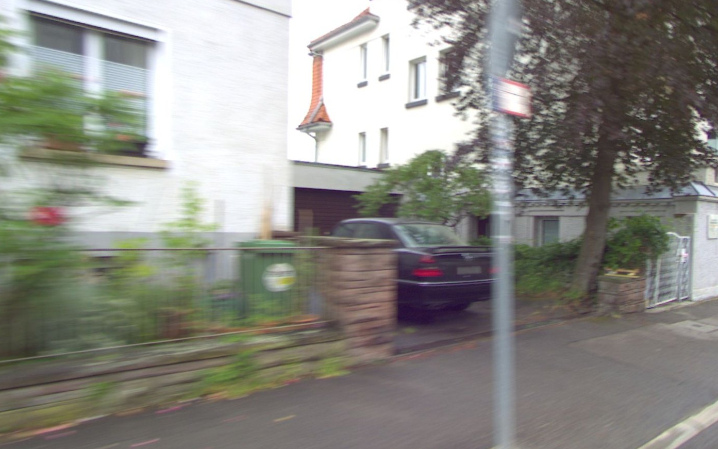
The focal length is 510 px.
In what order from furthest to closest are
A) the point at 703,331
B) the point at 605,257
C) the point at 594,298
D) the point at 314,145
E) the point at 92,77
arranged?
the point at 314,145 > the point at 605,257 > the point at 594,298 > the point at 703,331 > the point at 92,77

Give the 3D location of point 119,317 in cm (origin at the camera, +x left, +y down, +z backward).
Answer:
(194, 73, -421)

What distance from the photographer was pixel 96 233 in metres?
6.24

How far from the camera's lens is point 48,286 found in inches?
153

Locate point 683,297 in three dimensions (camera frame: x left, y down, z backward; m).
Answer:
(-6.68, 1.44, -10.28)

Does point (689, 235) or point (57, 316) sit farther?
point (689, 235)

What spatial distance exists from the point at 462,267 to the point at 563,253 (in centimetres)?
389

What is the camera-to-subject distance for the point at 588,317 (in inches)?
302

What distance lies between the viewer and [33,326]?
3.95 meters

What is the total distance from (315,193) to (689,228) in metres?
7.94

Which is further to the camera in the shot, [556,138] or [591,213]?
[591,213]

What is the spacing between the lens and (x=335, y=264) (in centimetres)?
497

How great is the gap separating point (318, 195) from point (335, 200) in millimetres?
506

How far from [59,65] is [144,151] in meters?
3.41

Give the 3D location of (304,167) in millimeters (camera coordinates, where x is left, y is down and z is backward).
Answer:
(1178, -1197, -11307)

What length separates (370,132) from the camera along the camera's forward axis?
1891 cm

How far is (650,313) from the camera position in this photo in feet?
27.3

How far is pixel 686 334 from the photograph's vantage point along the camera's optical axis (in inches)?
275

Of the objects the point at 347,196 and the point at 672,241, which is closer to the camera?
the point at 672,241

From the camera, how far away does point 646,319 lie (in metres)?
7.72

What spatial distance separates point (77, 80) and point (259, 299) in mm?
2212

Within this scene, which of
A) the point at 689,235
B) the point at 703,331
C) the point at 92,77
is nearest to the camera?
the point at 92,77

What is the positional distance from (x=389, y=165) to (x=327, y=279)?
658 centimetres
